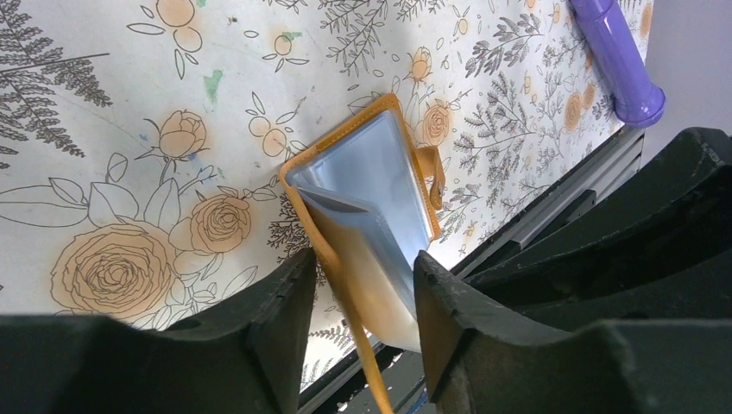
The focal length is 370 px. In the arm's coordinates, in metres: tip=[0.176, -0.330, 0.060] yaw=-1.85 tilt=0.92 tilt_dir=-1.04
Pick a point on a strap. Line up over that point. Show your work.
Strap: pixel (428, 153)
Where the gripper would land: (362, 257)
Offset right in the image ≈ 0.085 m
Offset up in the image ≈ 0.034 m
Image right, in the arm's axes = (cos(yaw), sin(yaw)) = (cos(-1.85), sin(-1.85)) = (-0.276, -0.961)
Image up, in the arm's axes = (-sin(yaw), cos(yaw)) = (0.961, -0.276)
Move = offset right × image right + offset up × image up = 0.085 × (-0.276, -0.961) + 0.034 × (0.961, -0.276) = (0.009, -0.091) m
Target = tip + move = (0.176, -0.330) + (0.009, -0.091) = (0.185, -0.421) m
Length of the move = √(0.009² + (-0.091)²) = 0.091 m
Lined up to begin with (within 0.02 m)? 0.091 ≥ 0.02, so no
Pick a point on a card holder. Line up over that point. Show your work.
Card holder: pixel (343, 260)
Where the gripper would land: (362, 257)
Offset right in the image ≈ -0.011 m
Offset up in the image ≈ 0.002 m
Image right, in the arm's axes = (cos(yaw), sin(yaw)) = (cos(-1.85), sin(-1.85)) = (-0.276, -0.961)
Image up, in the arm's axes = (-sin(yaw), cos(yaw)) = (0.961, -0.276)
Move = offset right × image right + offset up × image up = -0.011 × (-0.276, -0.961) + 0.002 × (0.961, -0.276) = (0.005, 0.010) m
Target = tip + move = (0.176, -0.330) + (0.005, 0.010) = (0.181, -0.320) m
Length of the move = √(0.005² + 0.010²) = 0.011 m
Lined up to begin with (within 0.02 m)? 0.011 < 0.02, so yes
